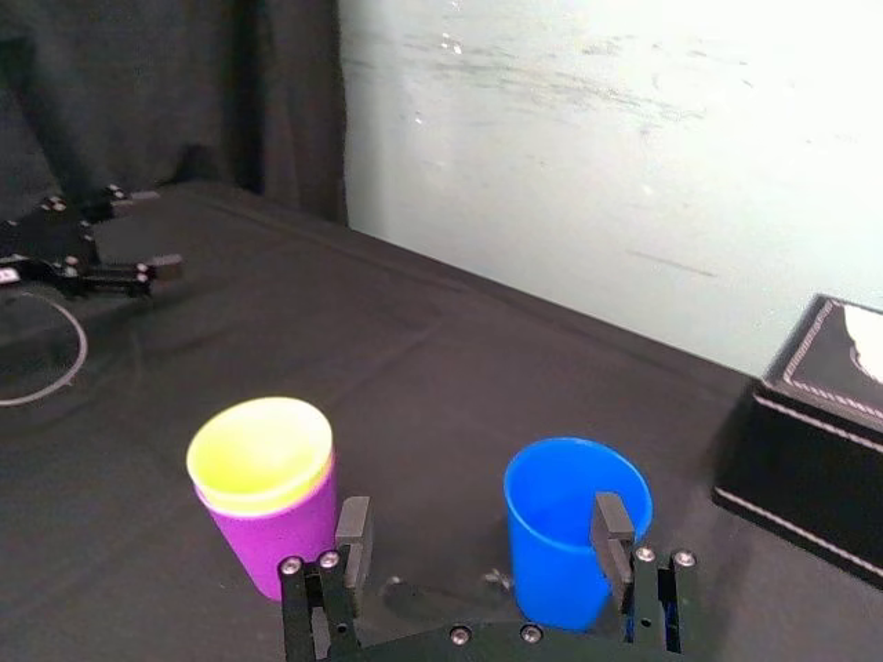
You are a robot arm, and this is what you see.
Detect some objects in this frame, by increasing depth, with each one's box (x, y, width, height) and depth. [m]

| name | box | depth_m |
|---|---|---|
| purple plastic cup | [196, 463, 142, 138] | 0.248 |
| blue plastic cup | [504, 437, 149, 193] | 0.279 |
| yellow plastic cup | [186, 397, 148, 119] | 0.279 |
| black leather box | [713, 297, 170, 291] | 0.282 |

